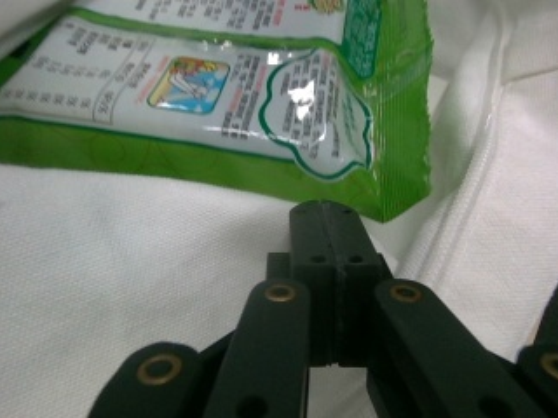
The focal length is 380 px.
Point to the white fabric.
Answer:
[72, 288]

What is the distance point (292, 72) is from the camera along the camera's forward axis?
125 mm

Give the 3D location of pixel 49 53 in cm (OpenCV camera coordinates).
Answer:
(-7.5, -5.1, 12.4)

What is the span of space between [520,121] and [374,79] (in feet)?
0.170

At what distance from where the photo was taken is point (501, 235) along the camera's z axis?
0.335ft

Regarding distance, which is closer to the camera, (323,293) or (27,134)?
(323,293)

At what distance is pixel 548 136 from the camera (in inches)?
4.44

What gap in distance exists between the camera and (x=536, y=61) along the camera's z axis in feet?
0.424

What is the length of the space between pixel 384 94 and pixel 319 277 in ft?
0.283

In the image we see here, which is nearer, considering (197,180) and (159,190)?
(159,190)

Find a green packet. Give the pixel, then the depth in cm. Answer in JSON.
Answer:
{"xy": [203, 86], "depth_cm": 12.0}

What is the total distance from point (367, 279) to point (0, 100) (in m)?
0.118

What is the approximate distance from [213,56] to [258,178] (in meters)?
0.049

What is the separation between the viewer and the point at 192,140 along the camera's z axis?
11.2cm

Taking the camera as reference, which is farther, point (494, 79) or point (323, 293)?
point (494, 79)

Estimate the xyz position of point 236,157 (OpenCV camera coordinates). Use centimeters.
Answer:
(-1.3, -1.5, 11.3)

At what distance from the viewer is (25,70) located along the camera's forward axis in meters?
0.118

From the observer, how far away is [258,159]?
0.112 m

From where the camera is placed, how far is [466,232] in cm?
10.4
